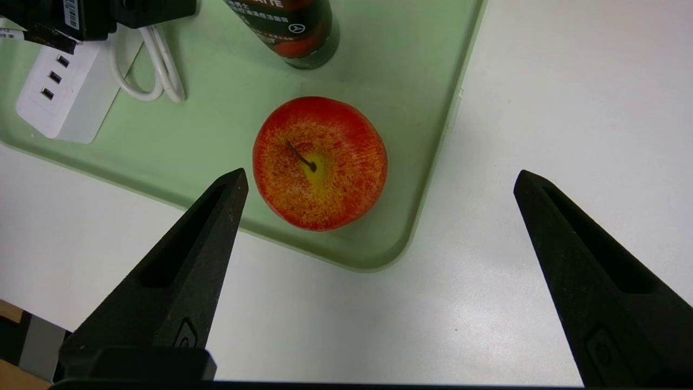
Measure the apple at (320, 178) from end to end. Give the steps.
Actual span ≈ 7.3 cm
Endpoints: (320, 97), (320, 231)
Apparent span = 231 - 97 = 134 px
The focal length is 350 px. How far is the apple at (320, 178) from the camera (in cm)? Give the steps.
Distance from the camera = focal length × actual span / apparent span = 350 × 7.3 / 134 = 19.1 cm
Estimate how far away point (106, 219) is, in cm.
29.7
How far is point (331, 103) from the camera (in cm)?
19.0
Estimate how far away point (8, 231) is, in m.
0.32
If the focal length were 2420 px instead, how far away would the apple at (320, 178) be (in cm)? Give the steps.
Distance from the camera = focal length × actual span / apparent span = 2420 × 7.3 / 134 = 131.8 cm
